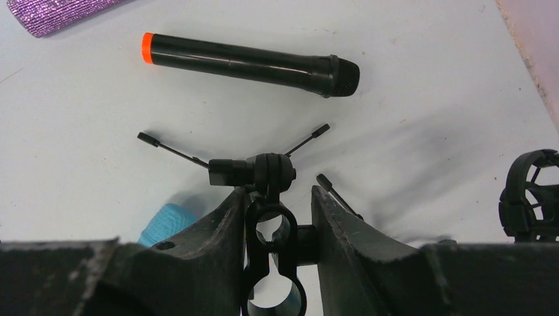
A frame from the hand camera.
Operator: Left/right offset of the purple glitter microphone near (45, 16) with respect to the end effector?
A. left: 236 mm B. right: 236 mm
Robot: A
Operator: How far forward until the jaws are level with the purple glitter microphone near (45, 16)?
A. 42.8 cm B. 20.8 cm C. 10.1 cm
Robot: B
